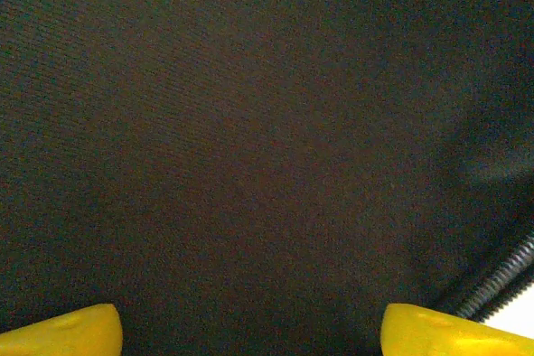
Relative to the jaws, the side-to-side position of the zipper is 8.3 cm to the right.
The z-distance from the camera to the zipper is 11.2 cm.
